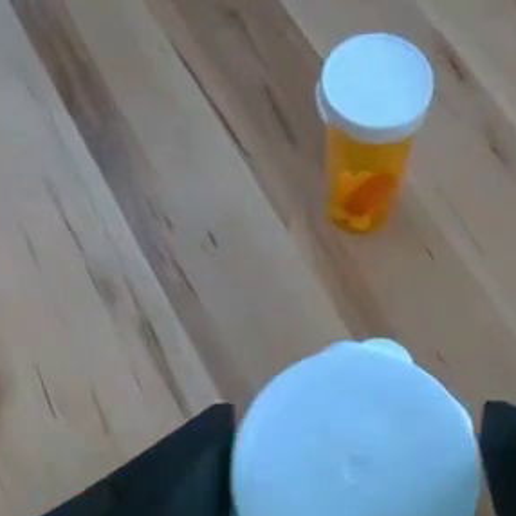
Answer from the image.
(1) Estimate the orange vial near (368, 134)'s real width, not how big it looks in the image.
Solution: approx. 2.3 centimeters
(2) Estimate depth: the cap near (352, 473).
Solution: approx. 9.1 centimeters
(3) In three-dimensional space, how far apart are the orange vial near (368, 134) and the cap near (352, 473)?
Solution: approx. 8.3 centimeters
(4) depth from camera for the orange vial near (368, 134)
Solution: approx. 13.8 centimeters
